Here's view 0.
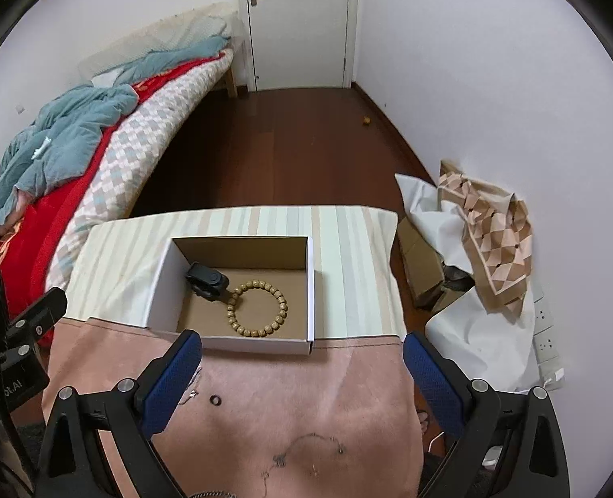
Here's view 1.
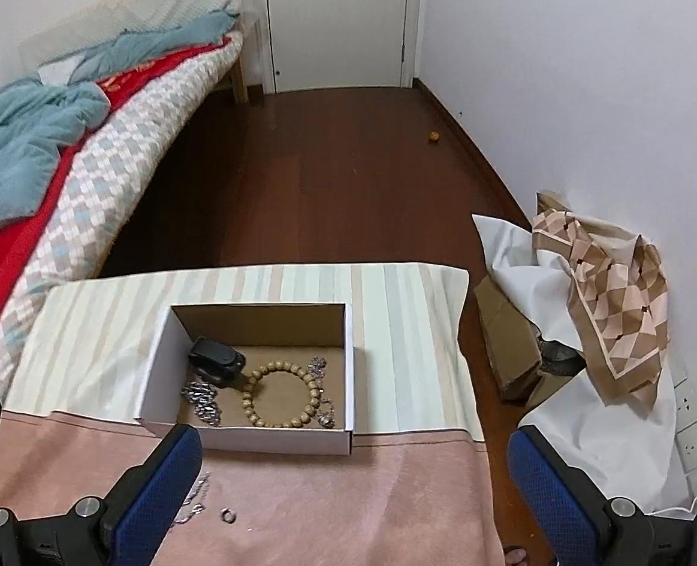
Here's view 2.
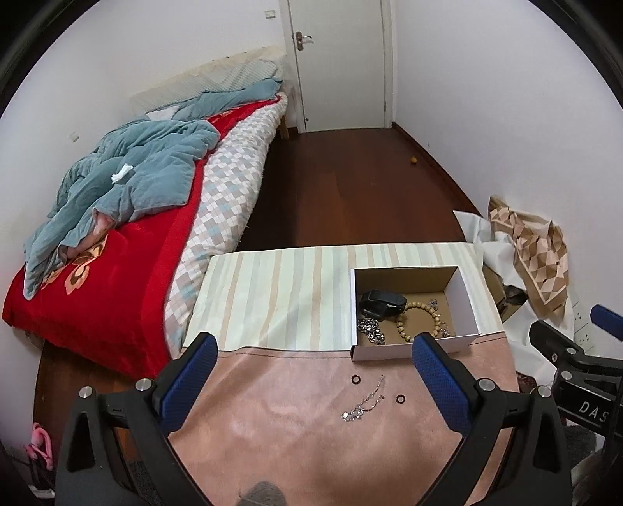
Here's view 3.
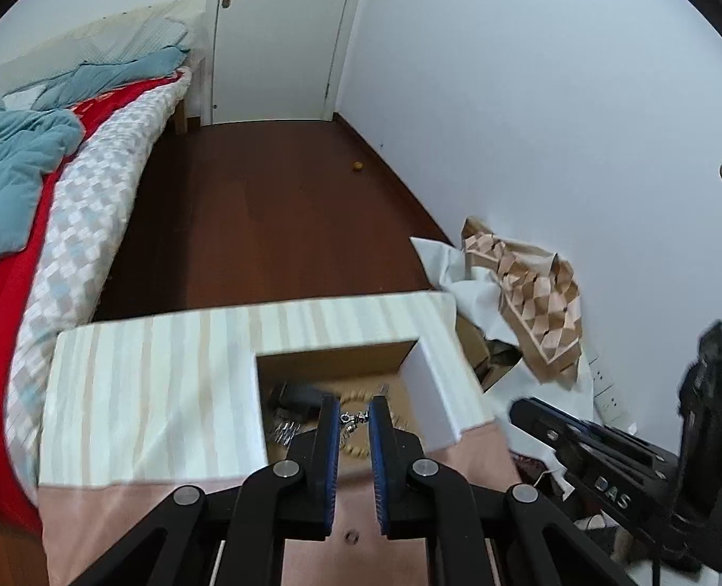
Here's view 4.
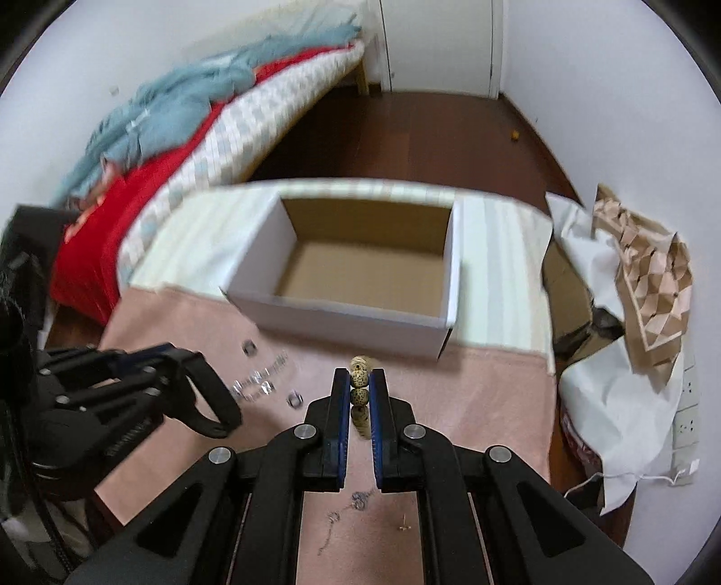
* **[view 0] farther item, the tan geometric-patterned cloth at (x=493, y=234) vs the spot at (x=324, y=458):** the tan geometric-patterned cloth at (x=493, y=234)
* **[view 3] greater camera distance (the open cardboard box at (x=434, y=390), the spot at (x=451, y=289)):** the spot at (x=451, y=289)
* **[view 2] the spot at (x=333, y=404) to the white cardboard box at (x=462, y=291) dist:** 25.5 cm
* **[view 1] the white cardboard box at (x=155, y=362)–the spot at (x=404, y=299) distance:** 27.8 cm
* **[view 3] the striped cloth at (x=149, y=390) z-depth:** 29.9 cm
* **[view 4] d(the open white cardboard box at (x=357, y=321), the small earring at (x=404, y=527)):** 16.9 cm
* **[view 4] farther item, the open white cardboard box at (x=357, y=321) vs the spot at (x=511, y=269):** the spot at (x=511, y=269)
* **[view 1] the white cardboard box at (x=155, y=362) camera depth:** 29.6 cm
